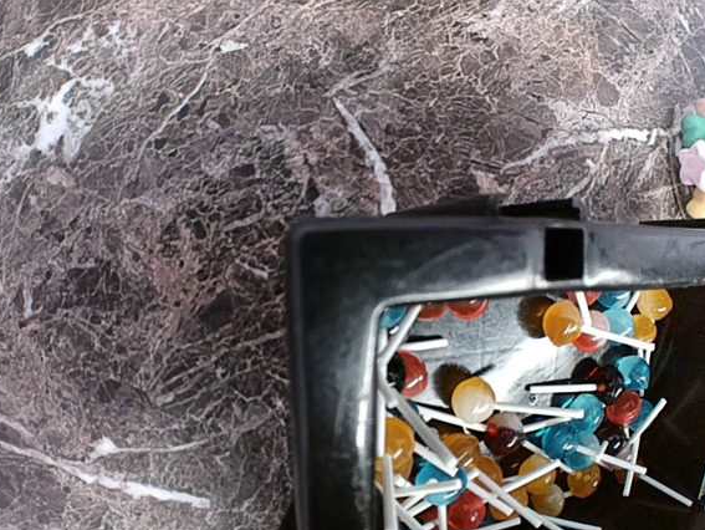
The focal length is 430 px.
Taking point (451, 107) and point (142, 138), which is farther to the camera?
point (451, 107)

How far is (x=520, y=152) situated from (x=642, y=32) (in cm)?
12.2

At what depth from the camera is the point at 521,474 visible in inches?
5.08

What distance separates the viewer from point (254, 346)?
13.0cm

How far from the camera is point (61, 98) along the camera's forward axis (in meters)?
0.114

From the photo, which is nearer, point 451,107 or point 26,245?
point 26,245

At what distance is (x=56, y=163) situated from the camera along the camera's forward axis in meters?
0.115

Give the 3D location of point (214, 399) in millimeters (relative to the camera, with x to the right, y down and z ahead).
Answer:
(-44, 43, 128)

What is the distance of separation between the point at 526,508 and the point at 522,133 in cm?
13.5

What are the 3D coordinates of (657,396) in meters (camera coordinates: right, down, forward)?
(0.132, 0.055, 0.146)

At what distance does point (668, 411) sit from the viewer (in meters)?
0.140

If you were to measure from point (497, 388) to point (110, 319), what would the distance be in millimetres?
130

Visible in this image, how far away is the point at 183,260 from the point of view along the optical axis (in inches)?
4.93

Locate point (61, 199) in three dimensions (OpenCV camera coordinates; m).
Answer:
(-0.094, -0.022, 0.116)

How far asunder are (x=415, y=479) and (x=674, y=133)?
20.6cm

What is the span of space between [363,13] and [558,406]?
15.8 centimetres

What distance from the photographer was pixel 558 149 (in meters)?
0.153

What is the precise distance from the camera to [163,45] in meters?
0.121

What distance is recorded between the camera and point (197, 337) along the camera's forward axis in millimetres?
127

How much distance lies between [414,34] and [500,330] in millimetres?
108
